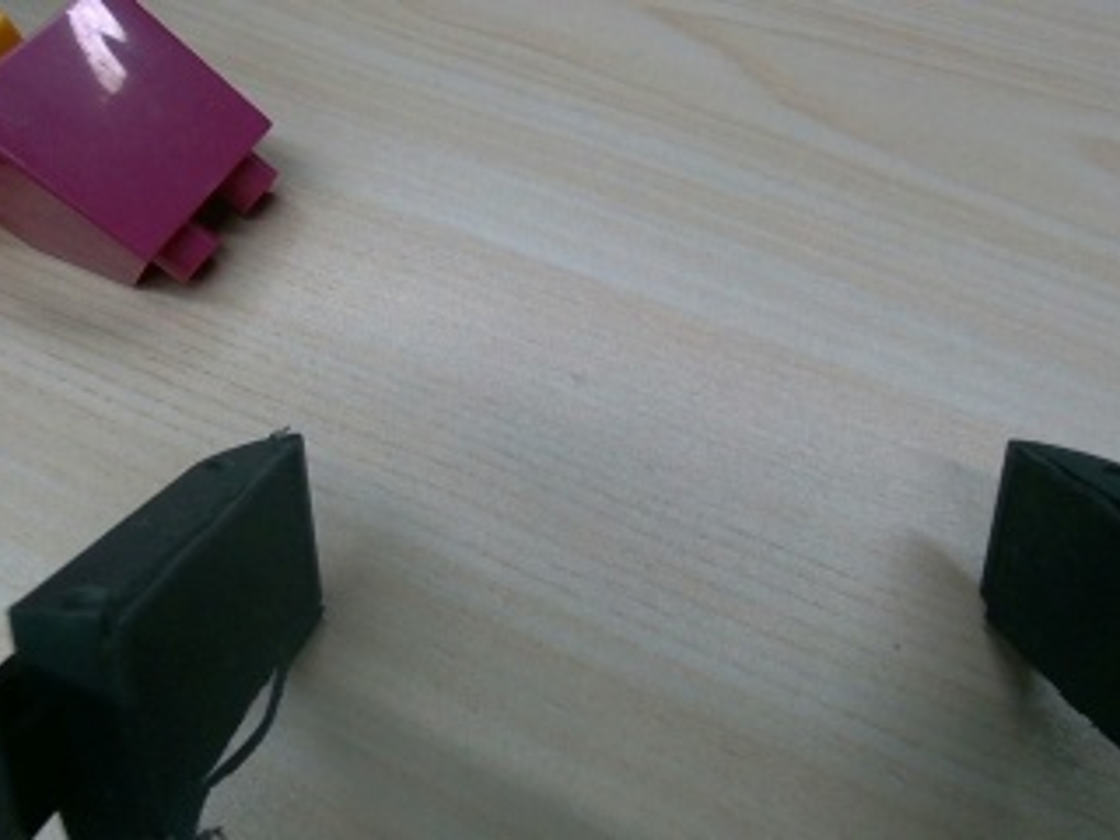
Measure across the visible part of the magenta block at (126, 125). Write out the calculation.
True span ≈ 4.0 cm
Edges: (26, 239), (190, 53)
Span in the image = √((190 − 26)² + (239 − 53)²) = 248 px
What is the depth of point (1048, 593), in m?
0.081
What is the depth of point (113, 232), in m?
0.108
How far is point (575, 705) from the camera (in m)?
0.095
